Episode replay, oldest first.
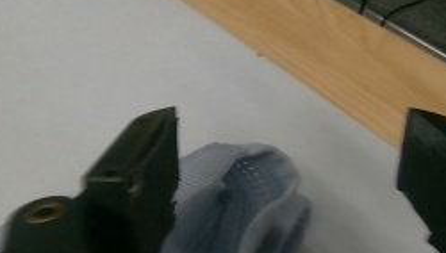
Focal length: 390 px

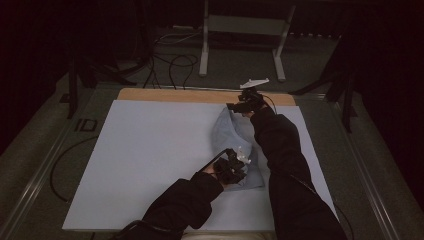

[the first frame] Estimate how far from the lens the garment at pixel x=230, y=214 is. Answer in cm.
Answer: Approximately 17.7 cm.
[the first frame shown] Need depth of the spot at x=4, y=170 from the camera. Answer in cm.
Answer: Approximately 22.1 cm.
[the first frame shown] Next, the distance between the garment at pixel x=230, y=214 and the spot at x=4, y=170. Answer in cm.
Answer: Approximately 13.1 cm.
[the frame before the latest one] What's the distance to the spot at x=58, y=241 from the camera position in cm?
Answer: Approximately 6.2 cm.
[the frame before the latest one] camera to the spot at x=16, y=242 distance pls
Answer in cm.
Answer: Approximately 6.1 cm.
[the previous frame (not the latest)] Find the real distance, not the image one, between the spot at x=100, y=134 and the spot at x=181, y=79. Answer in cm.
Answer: Approximately 5.9 cm.
